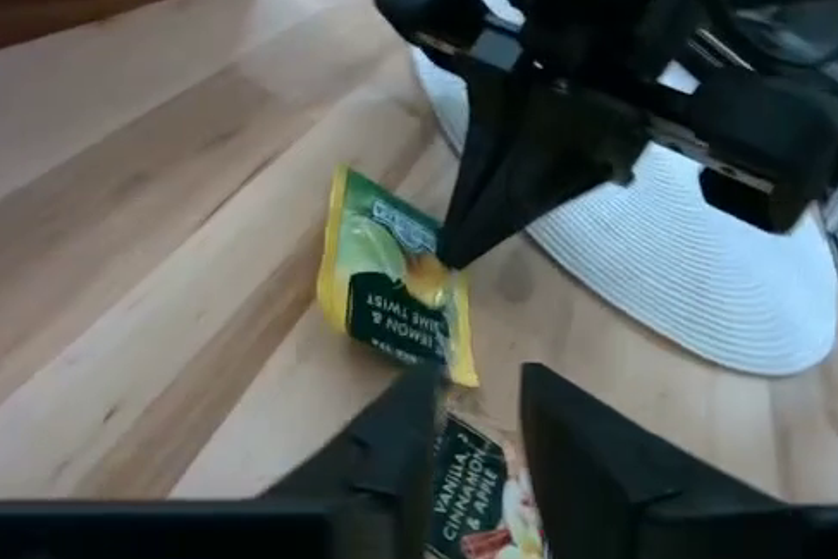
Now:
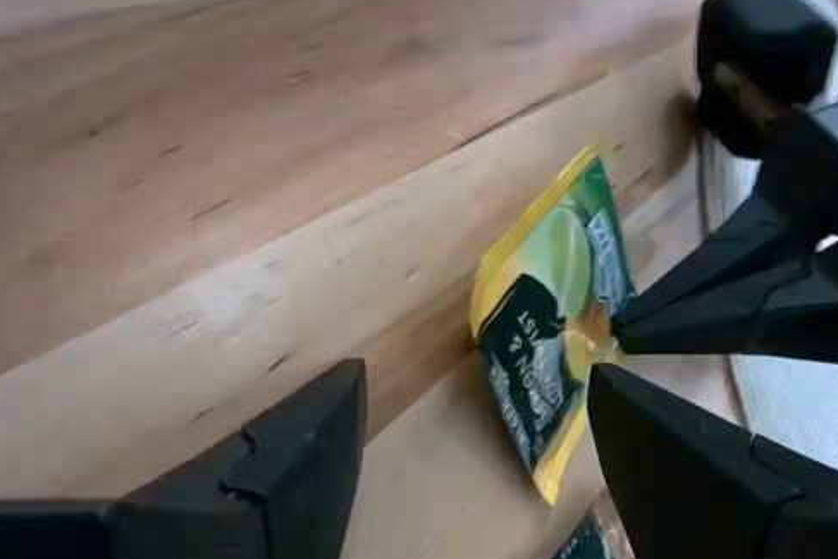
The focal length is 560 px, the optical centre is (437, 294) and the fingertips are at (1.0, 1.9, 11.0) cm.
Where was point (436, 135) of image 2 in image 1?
[178, 225]
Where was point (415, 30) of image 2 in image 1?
[129, 172]
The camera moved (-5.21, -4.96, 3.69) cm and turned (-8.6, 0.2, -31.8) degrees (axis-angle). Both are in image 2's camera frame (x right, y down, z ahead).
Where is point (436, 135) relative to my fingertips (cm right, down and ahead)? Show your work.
In image 1: (178, 225)
Lens distortion: small
With the camera's turn undone = (178, 225) rotated by (8.6, -0.2, 31.8) degrees = (266, 6)
Shift in x = 266 − 436 = -170 px
Pixels from centre = 266 − 437 = -171 px
Depth = (focal length × move right − pixels from centre × move ahead) / shift = (560 × (-5.21) − (-171) × 3.69) / (-170) = (-2917.6 − (-630.99)) / (-170) = -2286.61 / (-170) = 13.5 cm
Right of the camera = (x − centre x) × depth / focal length = (436 − 437) × 13.5 / 560 = 0.0 cm
Down from the camera = (y − centre y) × depth / focal length = (135 − 294) × 13.5 / 560 = -3.8 cm
From the fingertips = (right, down, depth) − fingertips = (0.0, -3.8, 13.5) − (1.0, 1.9, 11.0) = (-1.0, -5.7, 2.5) cm
If I closed now, would that point be between the fingertips? no
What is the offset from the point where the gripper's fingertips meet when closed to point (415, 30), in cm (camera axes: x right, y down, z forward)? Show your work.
In image 1: (129, 172)
Lens distortion: small
With the camera's turn undone = (129, 172) rotated by (8.6, -0.2, 31.8) degrees = (248, -74)
Shift in x = 248 − 415 = -167 px
Pixels from centre = 248 − 437 = -189 px
Depth = (focal length × move right − pixels from centre × move ahead) / shift = (560 × (-5.21) − (-189) × 3.69) / (-167) = (-2917.6 − (-697.41)) / (-167) = -2220.19 / (-167) = 13.3 cm
Right of the camera = (x − centre x) × depth / focal length = (415 − 437) × 13.3 / 560 = -0.5 cm
Down from the camera = (y − centre y) × depth / focal length = (30 − 294) × 13.3 / 560 = -6.3 cm
From the fingertips = (right, down, depth) − fingertips = (-0.5, -6.3, 13.3) − (1.0, 1.9, 11.0) = (-1.5, -8.2, 2.3) cm
If I closed now, would that point be between the fingertips? no
